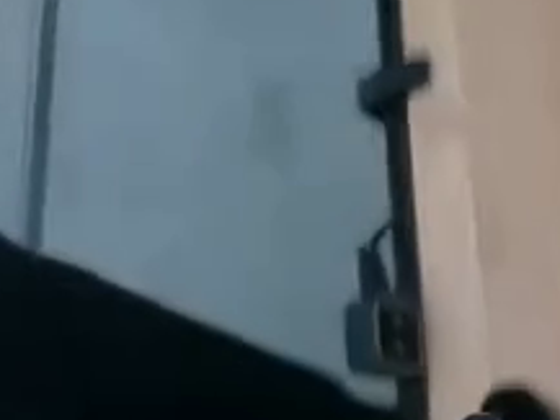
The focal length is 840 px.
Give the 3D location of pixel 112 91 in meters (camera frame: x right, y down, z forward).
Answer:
(-0.408, -0.297, 2.382)

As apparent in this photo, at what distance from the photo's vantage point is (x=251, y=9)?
2.098 m

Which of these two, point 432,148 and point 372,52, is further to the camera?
point 372,52

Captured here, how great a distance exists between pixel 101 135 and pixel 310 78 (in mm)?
695

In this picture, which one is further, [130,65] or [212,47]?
[130,65]

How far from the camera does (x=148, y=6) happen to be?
7.808ft

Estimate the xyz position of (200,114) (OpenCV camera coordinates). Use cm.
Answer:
(-17.2, -21.9, 211.9)

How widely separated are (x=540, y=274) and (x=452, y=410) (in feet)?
0.337

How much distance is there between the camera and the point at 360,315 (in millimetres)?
512

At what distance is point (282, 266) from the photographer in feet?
5.908

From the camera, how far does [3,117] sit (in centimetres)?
269.9

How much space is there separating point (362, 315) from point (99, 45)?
2.089 metres

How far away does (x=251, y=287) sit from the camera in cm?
184.6

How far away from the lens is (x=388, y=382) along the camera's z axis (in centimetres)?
54.5

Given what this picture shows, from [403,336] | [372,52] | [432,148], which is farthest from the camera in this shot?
[372,52]

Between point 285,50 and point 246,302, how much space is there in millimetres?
573

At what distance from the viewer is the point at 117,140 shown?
2308mm

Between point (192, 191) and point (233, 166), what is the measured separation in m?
0.134

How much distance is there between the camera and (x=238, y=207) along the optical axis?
6.372ft

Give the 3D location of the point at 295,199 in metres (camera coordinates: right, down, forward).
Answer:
(0.039, -0.020, 1.827)

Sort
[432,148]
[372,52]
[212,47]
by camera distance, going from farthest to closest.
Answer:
[212,47] > [372,52] > [432,148]

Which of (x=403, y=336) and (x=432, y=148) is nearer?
(x=403, y=336)

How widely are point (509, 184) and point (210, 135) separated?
157.9 cm
